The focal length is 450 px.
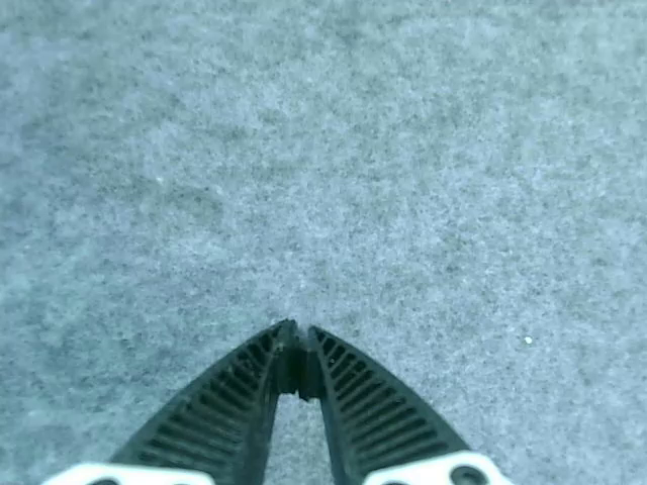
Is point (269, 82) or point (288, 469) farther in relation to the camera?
point (269, 82)

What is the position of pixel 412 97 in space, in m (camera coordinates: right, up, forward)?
(0.027, 0.051, 0.161)

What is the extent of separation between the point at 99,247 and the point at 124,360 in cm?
3.5

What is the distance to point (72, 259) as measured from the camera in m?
0.139

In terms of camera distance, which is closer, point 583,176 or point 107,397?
point 107,397

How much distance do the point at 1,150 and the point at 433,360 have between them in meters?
0.151

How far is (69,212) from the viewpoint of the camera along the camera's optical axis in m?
0.141

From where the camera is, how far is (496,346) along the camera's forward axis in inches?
5.73

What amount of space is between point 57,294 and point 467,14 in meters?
0.169

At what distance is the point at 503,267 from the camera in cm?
15.1

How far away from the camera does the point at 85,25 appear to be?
6.05 inches

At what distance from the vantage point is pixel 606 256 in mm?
156

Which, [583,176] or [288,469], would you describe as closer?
[288,469]

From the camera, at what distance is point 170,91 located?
5.99 inches

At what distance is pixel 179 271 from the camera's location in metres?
0.141

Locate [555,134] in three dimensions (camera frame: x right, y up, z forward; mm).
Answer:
(79, 39, 163)

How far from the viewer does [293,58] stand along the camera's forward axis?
15.9 cm

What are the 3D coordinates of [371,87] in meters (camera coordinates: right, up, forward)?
(0.013, 0.054, 0.160)

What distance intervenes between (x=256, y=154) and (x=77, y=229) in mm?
60

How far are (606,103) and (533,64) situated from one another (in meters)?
0.030

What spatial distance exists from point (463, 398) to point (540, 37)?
0.134 m
